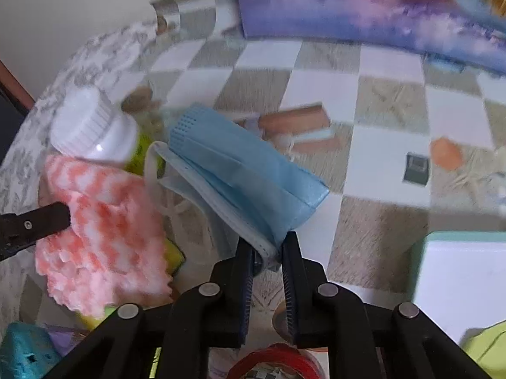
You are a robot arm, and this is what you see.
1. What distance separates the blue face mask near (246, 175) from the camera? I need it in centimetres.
I'd estimate 11.9 cm.
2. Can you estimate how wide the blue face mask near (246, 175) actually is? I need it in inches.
Around 1.6 in, I'd say.
